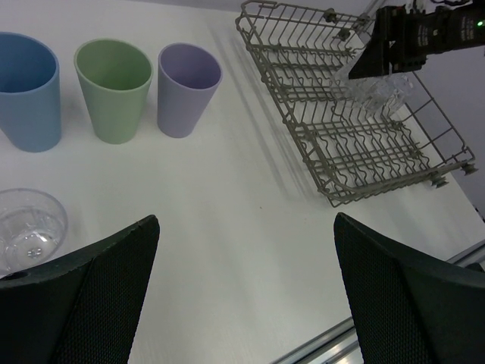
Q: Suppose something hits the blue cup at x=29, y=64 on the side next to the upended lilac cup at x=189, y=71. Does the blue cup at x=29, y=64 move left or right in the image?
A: left
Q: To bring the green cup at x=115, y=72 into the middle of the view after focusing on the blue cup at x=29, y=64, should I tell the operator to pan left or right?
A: right
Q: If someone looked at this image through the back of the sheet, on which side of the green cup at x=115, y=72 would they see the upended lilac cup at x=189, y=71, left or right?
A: left
